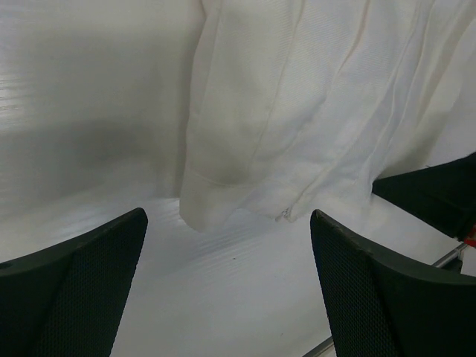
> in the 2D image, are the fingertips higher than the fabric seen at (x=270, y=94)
no
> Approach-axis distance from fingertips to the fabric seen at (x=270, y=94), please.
5.1 centimetres
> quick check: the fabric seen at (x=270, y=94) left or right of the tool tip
right
